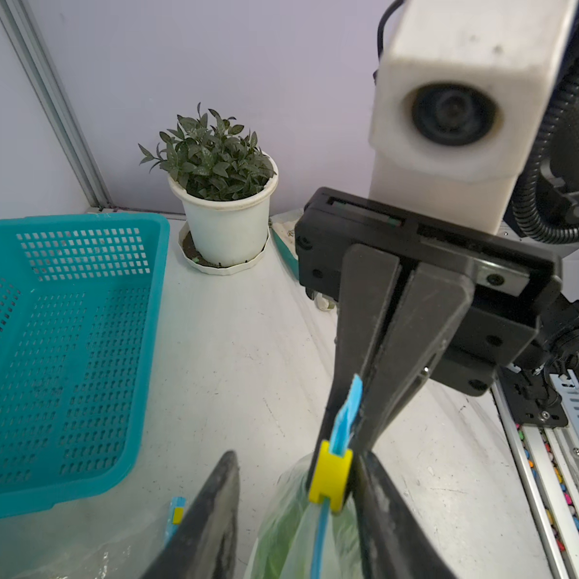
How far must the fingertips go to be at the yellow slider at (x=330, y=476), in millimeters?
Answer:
8 mm
